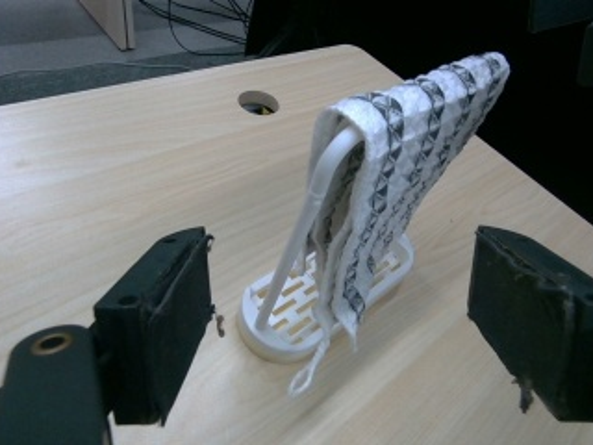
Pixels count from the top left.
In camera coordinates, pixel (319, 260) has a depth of 9 in.
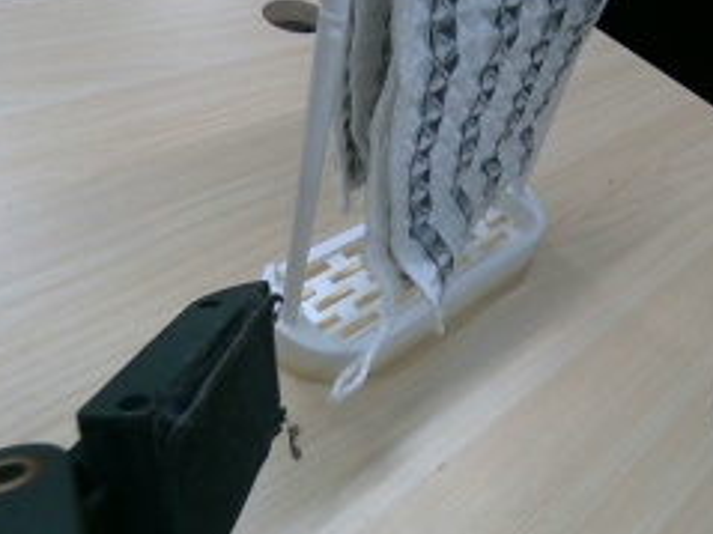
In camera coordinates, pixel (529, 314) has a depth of 13 in.
